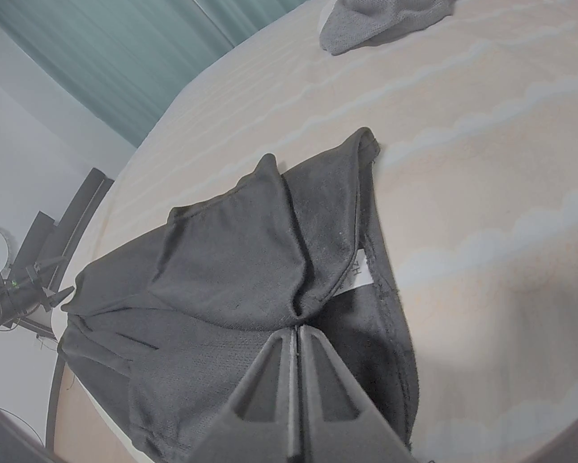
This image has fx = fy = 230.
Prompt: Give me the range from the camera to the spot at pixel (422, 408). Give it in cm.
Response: 7.4 cm

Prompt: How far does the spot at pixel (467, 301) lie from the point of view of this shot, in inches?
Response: 3.3 in

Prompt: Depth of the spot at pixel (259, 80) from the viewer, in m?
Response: 0.360 m

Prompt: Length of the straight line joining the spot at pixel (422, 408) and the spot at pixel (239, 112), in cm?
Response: 38.6 cm

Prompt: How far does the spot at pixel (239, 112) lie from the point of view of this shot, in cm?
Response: 32.9 cm

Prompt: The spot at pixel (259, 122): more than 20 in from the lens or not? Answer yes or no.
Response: No

